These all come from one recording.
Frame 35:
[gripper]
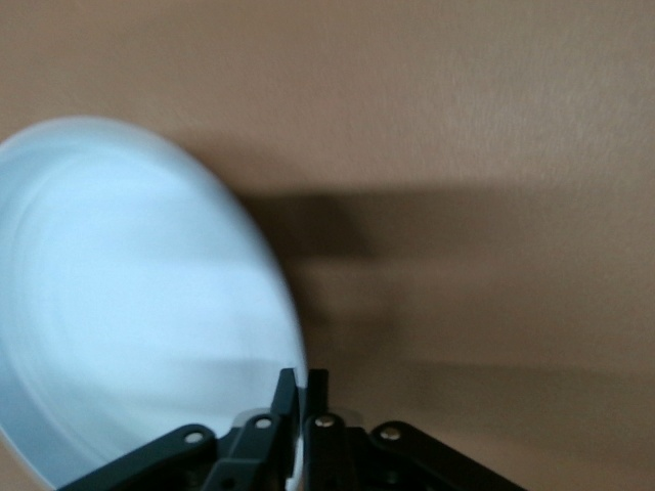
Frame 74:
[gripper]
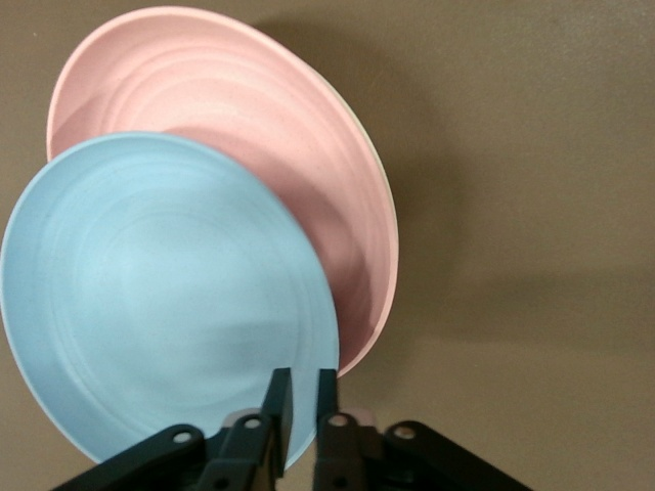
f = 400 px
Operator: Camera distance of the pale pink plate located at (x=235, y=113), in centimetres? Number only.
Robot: 18.7
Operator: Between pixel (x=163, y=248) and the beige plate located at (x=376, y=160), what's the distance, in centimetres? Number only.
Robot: 11.4
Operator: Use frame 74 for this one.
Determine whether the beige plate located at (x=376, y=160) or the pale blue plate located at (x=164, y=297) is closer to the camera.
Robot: beige plate
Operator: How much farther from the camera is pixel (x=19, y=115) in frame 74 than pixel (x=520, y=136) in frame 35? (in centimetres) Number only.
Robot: 12.4
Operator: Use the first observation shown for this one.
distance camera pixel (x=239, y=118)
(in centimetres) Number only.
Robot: 16.9
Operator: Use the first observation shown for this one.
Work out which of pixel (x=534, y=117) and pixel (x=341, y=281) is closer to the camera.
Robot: pixel (x=534, y=117)
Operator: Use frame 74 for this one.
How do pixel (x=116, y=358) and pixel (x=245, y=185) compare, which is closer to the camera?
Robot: pixel (x=245, y=185)
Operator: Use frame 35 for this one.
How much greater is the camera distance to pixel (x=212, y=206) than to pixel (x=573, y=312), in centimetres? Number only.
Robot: 2.3
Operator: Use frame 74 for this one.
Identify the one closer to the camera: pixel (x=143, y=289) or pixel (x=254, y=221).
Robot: pixel (x=254, y=221)
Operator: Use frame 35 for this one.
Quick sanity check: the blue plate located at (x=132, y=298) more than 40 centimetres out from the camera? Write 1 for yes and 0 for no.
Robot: 0
